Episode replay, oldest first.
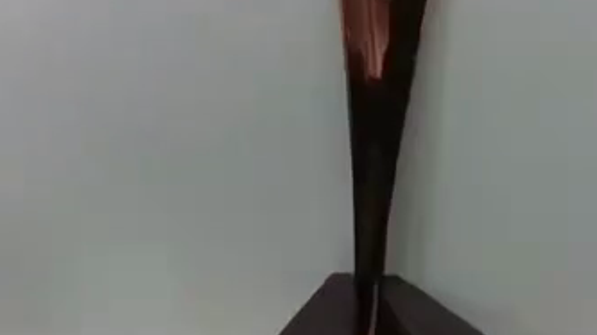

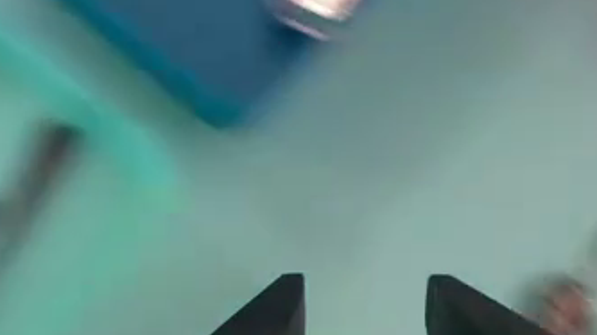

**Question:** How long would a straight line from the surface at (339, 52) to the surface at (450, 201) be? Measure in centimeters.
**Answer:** 10.1 cm.

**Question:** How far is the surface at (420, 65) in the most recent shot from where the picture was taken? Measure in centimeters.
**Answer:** 32.5 cm.

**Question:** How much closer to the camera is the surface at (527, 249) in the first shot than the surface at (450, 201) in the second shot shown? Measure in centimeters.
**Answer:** 21.6 cm.

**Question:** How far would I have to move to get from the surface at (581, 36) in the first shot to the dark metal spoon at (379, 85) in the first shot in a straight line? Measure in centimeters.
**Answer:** 2.9 cm.

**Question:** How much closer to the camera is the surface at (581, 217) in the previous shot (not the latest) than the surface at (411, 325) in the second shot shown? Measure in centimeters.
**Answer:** 20.4 cm.

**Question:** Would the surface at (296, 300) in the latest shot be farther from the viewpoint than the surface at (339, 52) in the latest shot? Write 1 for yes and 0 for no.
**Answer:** 0

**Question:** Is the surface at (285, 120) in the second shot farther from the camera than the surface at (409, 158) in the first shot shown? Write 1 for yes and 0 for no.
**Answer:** 1

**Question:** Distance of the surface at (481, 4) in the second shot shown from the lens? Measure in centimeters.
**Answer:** 34.0 cm.

